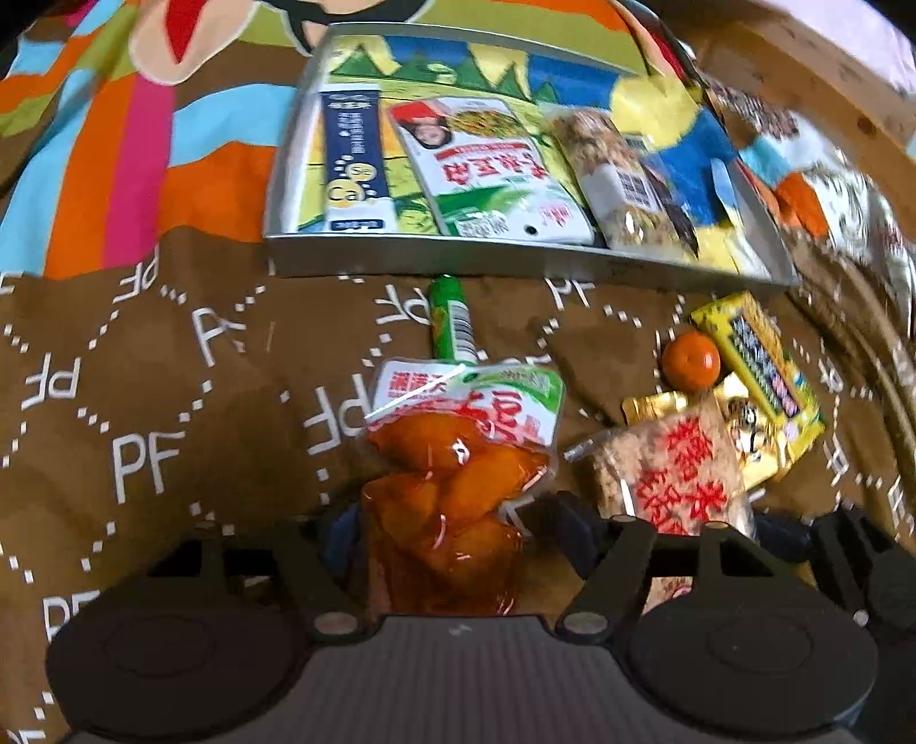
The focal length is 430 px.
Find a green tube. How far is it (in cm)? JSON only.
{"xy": [451, 320], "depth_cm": 19.1}
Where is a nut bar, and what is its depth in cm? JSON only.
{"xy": [619, 177], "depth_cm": 22.5}
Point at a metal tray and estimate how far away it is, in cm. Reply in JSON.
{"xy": [515, 257], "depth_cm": 20.2}
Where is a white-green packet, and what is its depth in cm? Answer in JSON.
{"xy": [487, 166], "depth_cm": 23.1}
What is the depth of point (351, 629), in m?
0.06
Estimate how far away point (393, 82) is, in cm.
26.3
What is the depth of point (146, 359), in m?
0.14
